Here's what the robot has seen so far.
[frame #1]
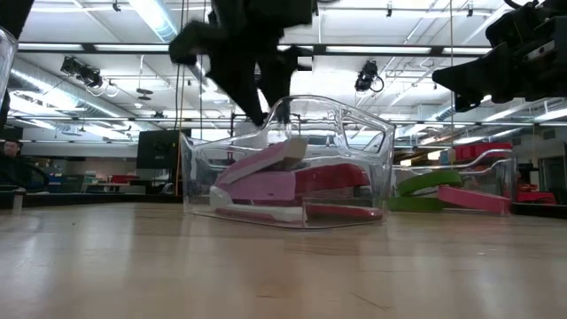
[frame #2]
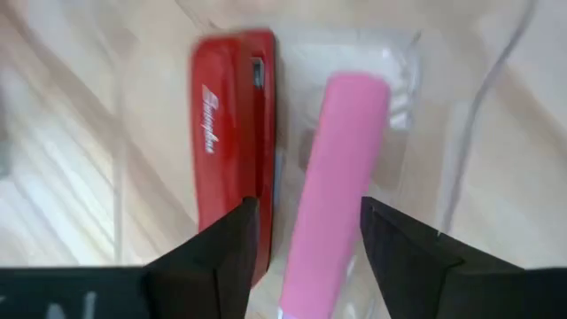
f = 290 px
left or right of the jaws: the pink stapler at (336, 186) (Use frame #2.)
Right
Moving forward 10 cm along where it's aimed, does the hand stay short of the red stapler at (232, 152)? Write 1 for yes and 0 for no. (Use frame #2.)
0
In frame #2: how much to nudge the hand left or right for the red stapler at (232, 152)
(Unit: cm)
4.1 cm to the left
